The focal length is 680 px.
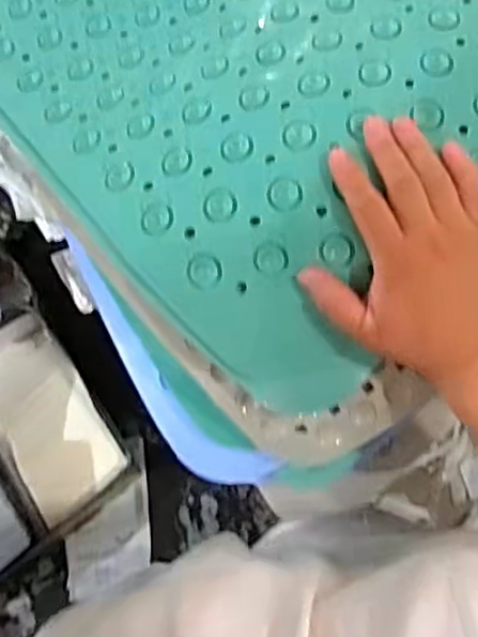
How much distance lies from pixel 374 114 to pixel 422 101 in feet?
0.113

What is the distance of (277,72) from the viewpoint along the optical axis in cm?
46.8

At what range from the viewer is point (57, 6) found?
1.846ft

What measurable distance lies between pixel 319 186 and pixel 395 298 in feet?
0.286

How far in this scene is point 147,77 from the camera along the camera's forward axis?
1.680 ft

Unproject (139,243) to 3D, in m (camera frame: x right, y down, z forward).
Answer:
(-0.065, -0.052, 0.460)

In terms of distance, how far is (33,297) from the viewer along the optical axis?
76.0 centimetres

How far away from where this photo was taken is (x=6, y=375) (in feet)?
2.522

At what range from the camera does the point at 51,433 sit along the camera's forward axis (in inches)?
28.70

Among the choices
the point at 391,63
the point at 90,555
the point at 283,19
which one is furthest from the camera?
the point at 90,555

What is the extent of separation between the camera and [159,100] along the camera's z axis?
0.497 metres

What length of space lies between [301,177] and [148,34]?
202 millimetres

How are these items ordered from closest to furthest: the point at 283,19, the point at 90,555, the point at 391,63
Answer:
the point at 391,63 → the point at 283,19 → the point at 90,555

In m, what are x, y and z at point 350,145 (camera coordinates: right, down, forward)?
(0.074, -0.115, 0.434)

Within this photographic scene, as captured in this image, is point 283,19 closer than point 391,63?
No

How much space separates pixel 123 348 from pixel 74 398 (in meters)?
0.174

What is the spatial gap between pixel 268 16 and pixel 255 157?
135mm

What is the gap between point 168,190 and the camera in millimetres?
461

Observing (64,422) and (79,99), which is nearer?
(79,99)

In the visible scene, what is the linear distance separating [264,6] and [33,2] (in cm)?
21.2

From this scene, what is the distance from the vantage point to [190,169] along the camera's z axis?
46.1 cm

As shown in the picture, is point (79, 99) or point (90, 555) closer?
point (79, 99)

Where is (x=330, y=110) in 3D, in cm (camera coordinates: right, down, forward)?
(6.3, -14.2, 44.4)
